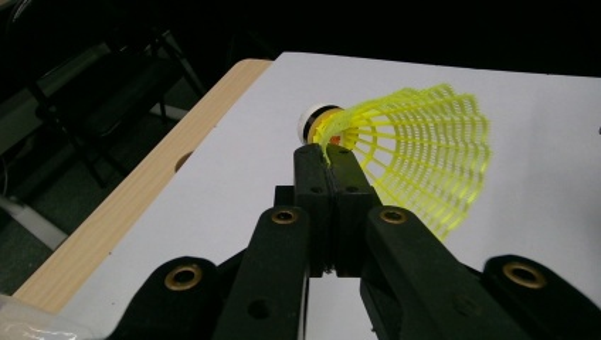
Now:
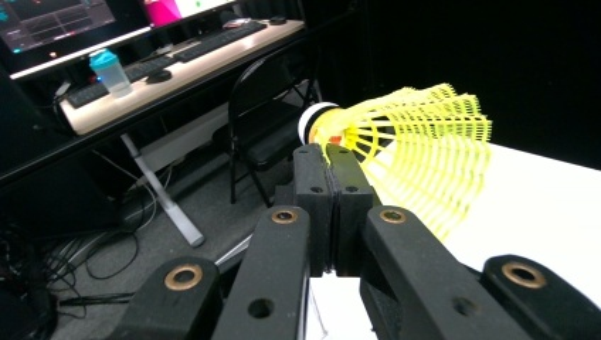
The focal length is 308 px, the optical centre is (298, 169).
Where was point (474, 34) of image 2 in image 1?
out of view
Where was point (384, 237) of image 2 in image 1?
on the gripper
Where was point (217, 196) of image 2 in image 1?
[82, 183]
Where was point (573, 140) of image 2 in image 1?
[433, 46]
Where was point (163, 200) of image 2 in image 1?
[5, 206]
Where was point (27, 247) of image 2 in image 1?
out of view
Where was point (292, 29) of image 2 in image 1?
out of view
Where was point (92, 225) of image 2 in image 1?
out of view
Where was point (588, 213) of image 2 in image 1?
hidden
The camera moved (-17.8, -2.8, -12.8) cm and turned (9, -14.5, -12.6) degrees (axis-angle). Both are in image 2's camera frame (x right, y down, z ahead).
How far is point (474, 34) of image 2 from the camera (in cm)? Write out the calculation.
In image 1: out of view, so can't triangulate
Depth by eye ≈ 111.2 cm
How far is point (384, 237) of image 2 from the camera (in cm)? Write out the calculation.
In image 1: it moves with the camera, so can't triangulate
Depth by eye ≈ 6.8 cm
